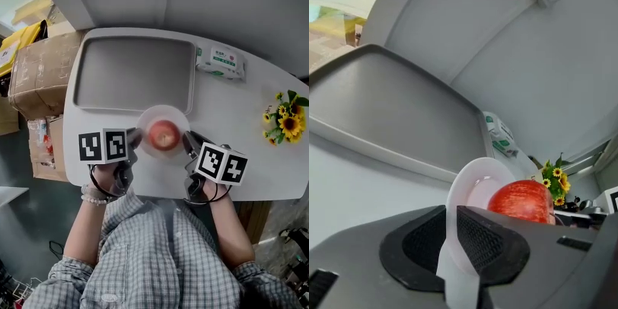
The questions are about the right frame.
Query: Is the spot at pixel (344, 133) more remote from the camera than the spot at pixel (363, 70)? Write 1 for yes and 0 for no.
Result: 0
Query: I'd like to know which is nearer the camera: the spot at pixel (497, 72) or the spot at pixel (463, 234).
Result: Of the spot at pixel (497, 72) and the spot at pixel (463, 234), the one in front from the camera's view is the spot at pixel (463, 234).
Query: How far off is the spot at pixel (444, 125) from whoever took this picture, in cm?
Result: The spot at pixel (444, 125) sits 24.1 centimetres from the camera.
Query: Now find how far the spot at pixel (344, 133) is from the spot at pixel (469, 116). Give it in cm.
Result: A string stretched from the spot at pixel (469, 116) to the spot at pixel (344, 133) would measure 30.4 centimetres.
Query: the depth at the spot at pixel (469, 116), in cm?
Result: The picture puts the spot at pixel (469, 116) at a depth of 33.4 centimetres.
